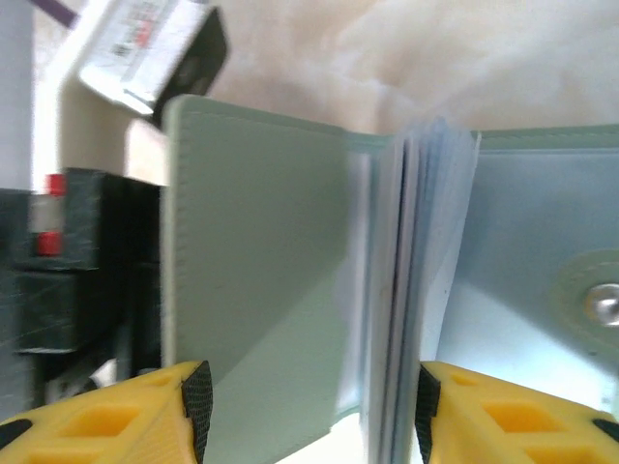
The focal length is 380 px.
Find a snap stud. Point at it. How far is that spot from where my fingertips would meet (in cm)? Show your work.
Where the fingertips would meet: pixel (312, 379), depth ≈ 9.3 cm
Snap stud: pixel (604, 303), depth ≈ 9.9 cm
Ahead = object depth - fingertip depth = 9.9 - 9.3 = 0.6 cm
Right of the fingertips ≈ 7.7 cm
Down from the fingertips ≈ -1.8 cm
Straight-line distance = √(ahead² + right² + down²) = √(0.6² + 7.7² + (-1.8)²) = 7.9 cm
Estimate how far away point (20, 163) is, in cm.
46.7
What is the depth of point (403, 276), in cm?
10.7
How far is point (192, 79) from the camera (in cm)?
12.9
